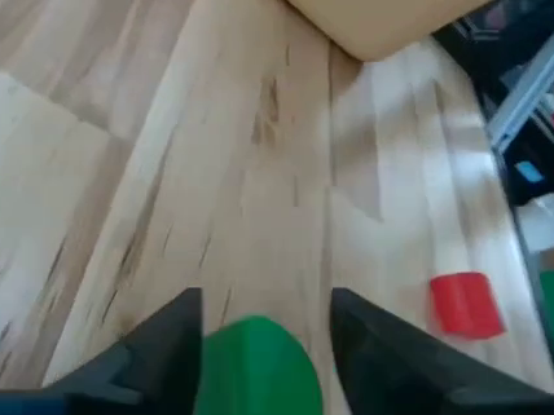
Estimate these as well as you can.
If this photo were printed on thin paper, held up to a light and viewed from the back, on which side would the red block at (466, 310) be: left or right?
left

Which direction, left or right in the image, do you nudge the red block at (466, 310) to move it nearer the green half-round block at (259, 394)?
left

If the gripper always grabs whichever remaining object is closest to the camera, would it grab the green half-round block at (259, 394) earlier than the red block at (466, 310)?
yes

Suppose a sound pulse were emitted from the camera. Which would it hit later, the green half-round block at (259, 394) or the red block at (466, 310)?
the red block

